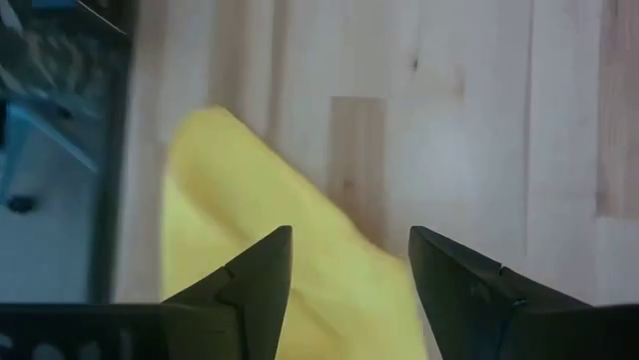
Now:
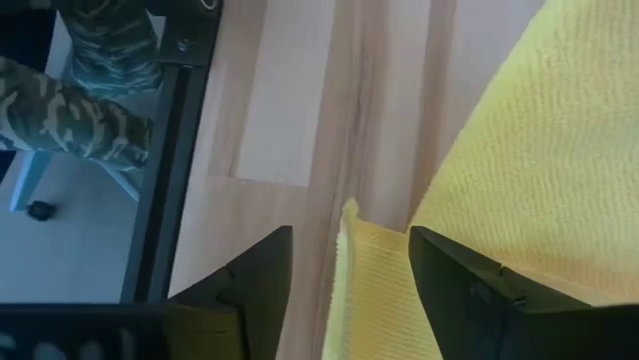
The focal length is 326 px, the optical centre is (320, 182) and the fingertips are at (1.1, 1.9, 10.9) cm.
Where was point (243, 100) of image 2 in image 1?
[155, 89]
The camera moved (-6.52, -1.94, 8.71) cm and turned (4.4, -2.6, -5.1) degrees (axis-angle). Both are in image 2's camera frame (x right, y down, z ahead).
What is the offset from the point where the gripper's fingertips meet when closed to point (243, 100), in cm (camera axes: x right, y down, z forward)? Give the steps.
Match in image 1: (155, 89)
Lens distortion: small
With the camera's turn undone = (155, 89) rotated by (-4.4, 2.6, 5.1) degrees = (184, 104)
Disparity in x = 184 - 243 = -59 px
Pixels from centre = 184 - 320 = -136 px
Depth = (focal length * move right - pixels from centre * move ahead) / disparity = (326 * (-6.52) - (-136) * 8.71) / (-59) = (-2125.52 - (-1184.56)) / (-59) = -940.96 / (-59) = 15.9 cm
Right of the camera = (x - centre x) * depth / focal length = (243 - 320) * 15.9 / 326 = -3.8 cm
Down from the camera = (y - centre y) * depth / focal length = (100 - 182) * 15.9 / 326 = -4.0 cm
Offset = (right, down, depth) - fingertips = (-3.8, -4.0, 15.9) - (1.1, 1.9, 10.9) = (-4.9, -5.9, 5.0) cm
If I closed now, would that point be between the fingertips? no
